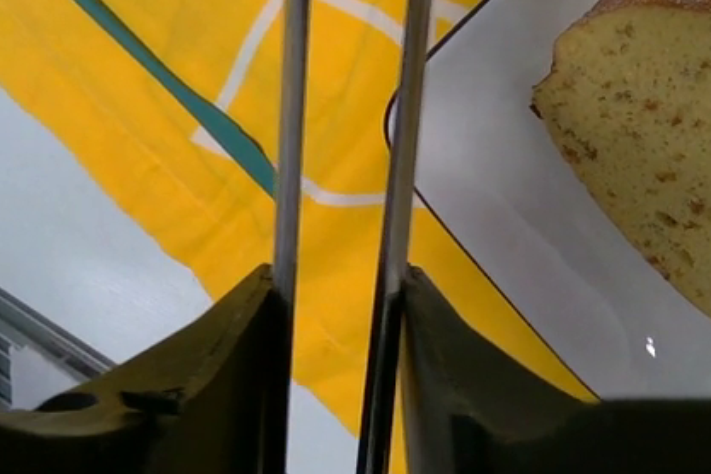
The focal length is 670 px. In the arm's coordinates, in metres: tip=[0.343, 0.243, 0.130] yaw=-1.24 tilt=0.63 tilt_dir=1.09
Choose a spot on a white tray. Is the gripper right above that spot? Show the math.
White tray: pixel (495, 178)
Going straight down, the gripper lands at: (469, 155)
Gap right in the image ~ 0.009 m
Gap up in the image ~ -0.007 m
Image right, in the arm's axes = (cos(yaw), sin(yaw)) = (cos(-1.24), sin(-1.24)) = (0.325, -0.946)
Image up, in the arm's axes = (-sin(yaw), cos(yaw)) = (0.946, 0.325)
Move = gap right * image right + gap up * image up = 0.009 * (0.325, -0.946) + (-0.007) * (0.946, 0.325) = (-0.004, -0.011) m
New position = tip + move = (0.343, 0.243) + (-0.004, -0.011) = (0.339, 0.232) m
Distance to move = sqrt((-0.004)**2 + (-0.011)**2) = 0.012 m
Lined up (within 0.02 m)? 0.012 < 0.02, so yes
